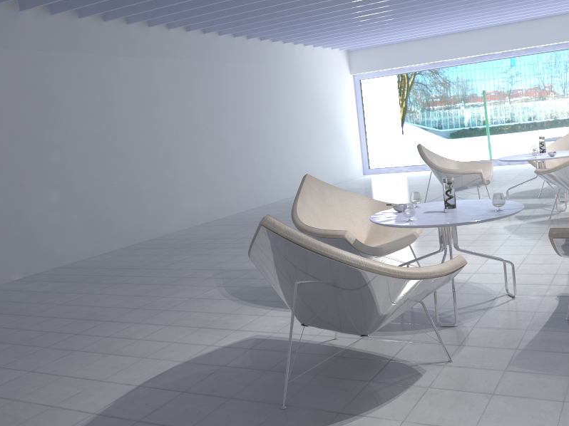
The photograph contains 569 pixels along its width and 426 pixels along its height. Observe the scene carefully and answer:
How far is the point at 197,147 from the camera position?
8146mm

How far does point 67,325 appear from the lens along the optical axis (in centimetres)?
409

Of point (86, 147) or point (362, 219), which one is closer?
point (362, 219)

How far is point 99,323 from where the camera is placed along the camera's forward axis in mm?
4030

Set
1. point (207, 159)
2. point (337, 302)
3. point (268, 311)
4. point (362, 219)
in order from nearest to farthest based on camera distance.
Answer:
point (337, 302) → point (268, 311) → point (362, 219) → point (207, 159)

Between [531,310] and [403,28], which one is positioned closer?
[531,310]

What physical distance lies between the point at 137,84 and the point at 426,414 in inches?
231

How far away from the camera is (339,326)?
2.60 metres

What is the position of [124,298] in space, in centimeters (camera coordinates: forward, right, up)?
(463, -116, -61)

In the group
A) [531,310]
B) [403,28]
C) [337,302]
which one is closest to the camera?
[337,302]

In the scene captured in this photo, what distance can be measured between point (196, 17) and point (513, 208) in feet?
17.5

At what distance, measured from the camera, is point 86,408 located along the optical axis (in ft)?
8.96

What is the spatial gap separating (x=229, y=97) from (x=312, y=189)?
4.84 m

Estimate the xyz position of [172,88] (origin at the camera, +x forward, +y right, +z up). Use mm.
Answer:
(7763, -1377, 1528)

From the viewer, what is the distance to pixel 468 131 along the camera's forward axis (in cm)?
1305

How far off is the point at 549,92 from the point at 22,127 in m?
9.92

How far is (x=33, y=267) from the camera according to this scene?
237 inches

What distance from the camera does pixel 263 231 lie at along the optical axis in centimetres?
242

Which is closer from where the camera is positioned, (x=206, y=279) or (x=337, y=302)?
(x=337, y=302)

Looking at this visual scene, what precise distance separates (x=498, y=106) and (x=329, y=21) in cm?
559

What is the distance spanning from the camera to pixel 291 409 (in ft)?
8.09

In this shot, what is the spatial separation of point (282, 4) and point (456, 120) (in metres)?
6.91

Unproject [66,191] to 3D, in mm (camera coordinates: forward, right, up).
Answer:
(6372, -2168, 219)
